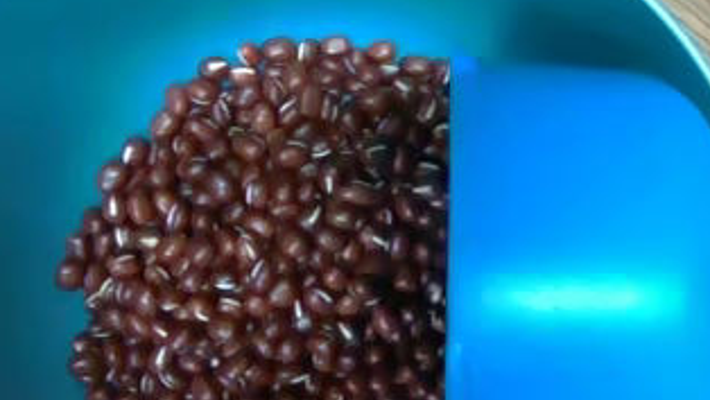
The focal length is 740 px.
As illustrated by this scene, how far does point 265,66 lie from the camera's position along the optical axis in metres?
0.19

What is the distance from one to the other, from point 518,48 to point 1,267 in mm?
122

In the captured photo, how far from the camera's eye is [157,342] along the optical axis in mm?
178

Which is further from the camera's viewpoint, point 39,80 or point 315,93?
point 315,93

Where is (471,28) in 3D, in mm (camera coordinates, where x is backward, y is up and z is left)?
(-173, 40, -28)

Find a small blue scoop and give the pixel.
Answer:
[600, 292]

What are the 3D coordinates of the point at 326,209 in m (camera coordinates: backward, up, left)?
(-0.176, -0.002, 0.006)

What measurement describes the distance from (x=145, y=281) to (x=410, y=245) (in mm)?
62

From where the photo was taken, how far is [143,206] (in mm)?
180

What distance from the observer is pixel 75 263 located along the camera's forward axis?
181mm

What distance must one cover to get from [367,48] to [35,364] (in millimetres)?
105

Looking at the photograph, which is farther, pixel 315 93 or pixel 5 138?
pixel 315 93

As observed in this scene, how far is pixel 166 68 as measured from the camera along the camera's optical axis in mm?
180

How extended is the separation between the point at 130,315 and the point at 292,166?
0.169 ft

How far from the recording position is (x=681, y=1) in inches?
9.22

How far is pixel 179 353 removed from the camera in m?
0.18

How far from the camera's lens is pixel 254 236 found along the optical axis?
17.6 centimetres

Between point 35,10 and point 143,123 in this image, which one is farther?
point 143,123
